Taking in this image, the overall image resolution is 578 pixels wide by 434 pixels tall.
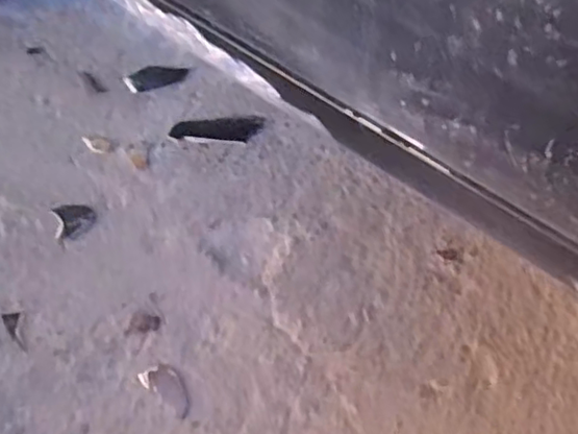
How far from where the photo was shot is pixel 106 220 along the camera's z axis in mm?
762

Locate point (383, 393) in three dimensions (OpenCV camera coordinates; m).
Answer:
(0.087, 0.163, 0.630)

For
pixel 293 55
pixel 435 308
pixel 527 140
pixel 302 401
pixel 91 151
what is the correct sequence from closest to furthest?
pixel 527 140 < pixel 293 55 < pixel 302 401 < pixel 435 308 < pixel 91 151

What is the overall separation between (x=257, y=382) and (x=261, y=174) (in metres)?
0.265

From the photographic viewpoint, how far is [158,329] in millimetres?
673

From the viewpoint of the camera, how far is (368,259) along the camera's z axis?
2.406 ft

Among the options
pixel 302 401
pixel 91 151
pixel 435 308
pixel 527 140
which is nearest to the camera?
pixel 527 140

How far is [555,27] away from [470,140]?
99mm

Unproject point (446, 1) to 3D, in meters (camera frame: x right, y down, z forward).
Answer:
(0.071, -0.097, 0.310)

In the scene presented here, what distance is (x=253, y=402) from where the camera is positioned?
24.62 inches

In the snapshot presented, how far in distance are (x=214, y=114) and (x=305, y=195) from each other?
17.7 centimetres

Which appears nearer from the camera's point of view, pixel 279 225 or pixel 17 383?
pixel 17 383

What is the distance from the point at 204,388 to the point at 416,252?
0.270 metres

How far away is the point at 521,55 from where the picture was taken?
11.90 inches

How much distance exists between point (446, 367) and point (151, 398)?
27.7cm

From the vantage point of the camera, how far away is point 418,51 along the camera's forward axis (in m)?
0.347

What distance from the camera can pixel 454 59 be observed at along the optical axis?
0.334m

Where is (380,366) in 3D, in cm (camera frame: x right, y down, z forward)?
(8.7, 14.1, 64.8)

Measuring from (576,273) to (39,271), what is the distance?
532 millimetres

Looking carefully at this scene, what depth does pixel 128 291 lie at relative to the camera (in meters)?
0.698

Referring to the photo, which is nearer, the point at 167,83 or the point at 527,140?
the point at 527,140

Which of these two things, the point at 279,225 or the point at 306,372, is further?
the point at 279,225

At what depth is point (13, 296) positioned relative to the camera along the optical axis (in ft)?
2.274
